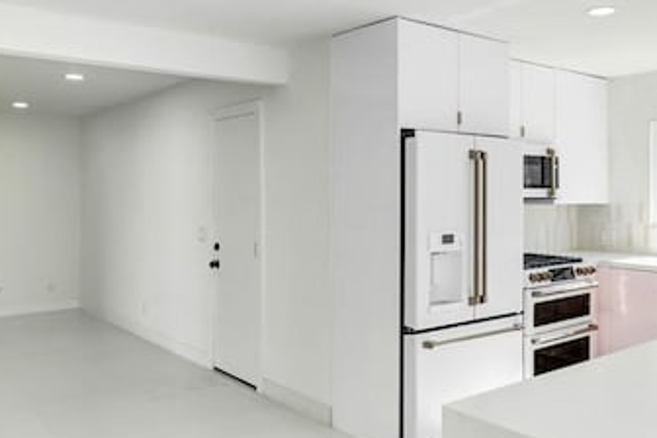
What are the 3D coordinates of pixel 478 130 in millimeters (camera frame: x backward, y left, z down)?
(-4053, -934, -554)

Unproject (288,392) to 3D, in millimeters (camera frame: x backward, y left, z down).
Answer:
(-4678, 253, 1164)

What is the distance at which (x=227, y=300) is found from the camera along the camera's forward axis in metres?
5.42

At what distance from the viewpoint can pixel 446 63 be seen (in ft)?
12.7

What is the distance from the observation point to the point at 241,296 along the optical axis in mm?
5227

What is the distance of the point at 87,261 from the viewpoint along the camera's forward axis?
8613 mm

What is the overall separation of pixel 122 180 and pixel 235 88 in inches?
111

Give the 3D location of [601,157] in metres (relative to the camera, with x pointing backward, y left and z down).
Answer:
(-5.49, -2.35, -0.53)

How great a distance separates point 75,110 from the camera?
800cm

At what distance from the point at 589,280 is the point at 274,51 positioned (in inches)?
109

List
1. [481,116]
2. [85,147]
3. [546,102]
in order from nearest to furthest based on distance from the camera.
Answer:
[481,116] < [546,102] < [85,147]

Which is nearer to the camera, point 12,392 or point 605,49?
point 605,49

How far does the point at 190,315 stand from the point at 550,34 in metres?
3.87

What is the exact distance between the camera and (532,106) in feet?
15.8

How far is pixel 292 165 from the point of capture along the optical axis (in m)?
4.59

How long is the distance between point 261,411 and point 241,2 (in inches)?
105

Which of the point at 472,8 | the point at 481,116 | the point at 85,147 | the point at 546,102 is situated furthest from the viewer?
the point at 85,147

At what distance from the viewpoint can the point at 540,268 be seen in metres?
4.40

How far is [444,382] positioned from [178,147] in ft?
11.7

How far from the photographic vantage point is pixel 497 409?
65.3 inches

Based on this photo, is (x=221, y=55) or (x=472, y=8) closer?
(x=472, y=8)

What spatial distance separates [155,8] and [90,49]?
51cm

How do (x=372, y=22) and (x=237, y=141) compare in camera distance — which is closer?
(x=372, y=22)
